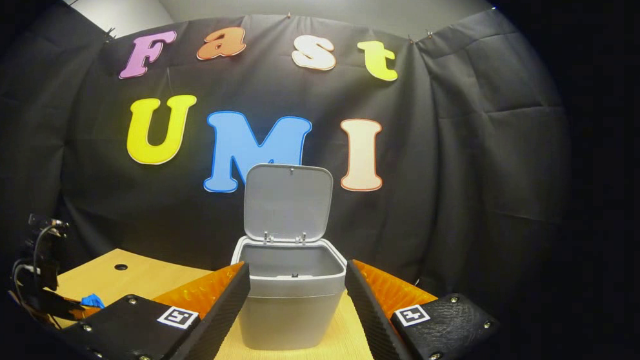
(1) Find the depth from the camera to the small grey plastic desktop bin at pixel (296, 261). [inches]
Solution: 18 inches.
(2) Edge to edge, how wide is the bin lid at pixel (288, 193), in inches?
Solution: 8 inches.
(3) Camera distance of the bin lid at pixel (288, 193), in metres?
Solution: 0.45 metres.
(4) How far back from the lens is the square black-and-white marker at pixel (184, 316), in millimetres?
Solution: 59 millimetres.
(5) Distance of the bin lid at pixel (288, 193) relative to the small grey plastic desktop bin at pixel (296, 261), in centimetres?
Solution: 20 centimetres.
